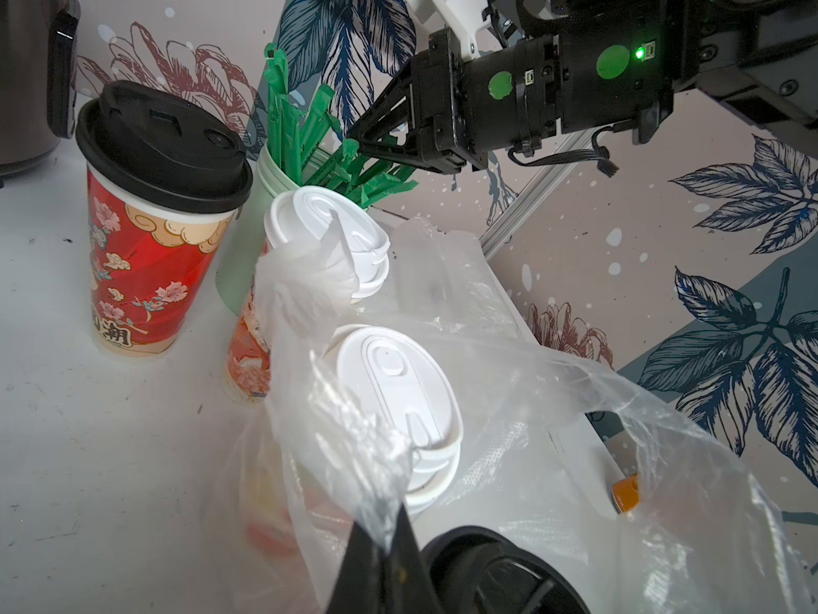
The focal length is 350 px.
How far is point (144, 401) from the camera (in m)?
0.271
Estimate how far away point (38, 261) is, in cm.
29.2
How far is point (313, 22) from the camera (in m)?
0.519
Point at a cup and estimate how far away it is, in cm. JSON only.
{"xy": [169, 170], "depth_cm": 17.8}
